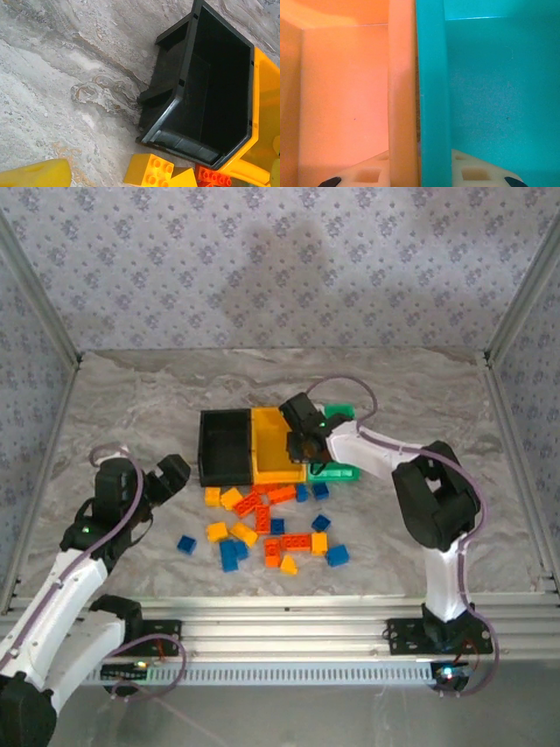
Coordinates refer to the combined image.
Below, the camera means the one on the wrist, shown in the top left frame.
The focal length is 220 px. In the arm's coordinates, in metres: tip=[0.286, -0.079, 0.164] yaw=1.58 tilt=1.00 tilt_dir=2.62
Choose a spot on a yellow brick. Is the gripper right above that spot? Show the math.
Yellow brick: pixel (149, 170)
Spot straight below the gripper: (71, 171)
Gap right in the picture ≈ 0.062 m
Gap up in the picture ≈ 0.001 m
Picture right, in the arm's axes = (cos(yaw), sin(yaw)) = (cos(1.58), sin(1.58)) = (-0.009, 1.000)
Picture up, in the arm's axes = (-sin(yaw), cos(yaw)) = (-1.000, -0.009)
Move = gap right × picture right + gap up × picture up = 0.062 × (-0.009, 1.000) + 0.001 × (-1.000, -0.009) = (-0.002, 0.062) m
Goal = tip + move = (0.286, -0.079) + (-0.002, 0.062) = (0.284, -0.017) m
Length of the move = √((-0.002)² + 0.062²) = 0.062 m
Lined up (within 0.02 m)? 0.062 ≥ 0.02, so no
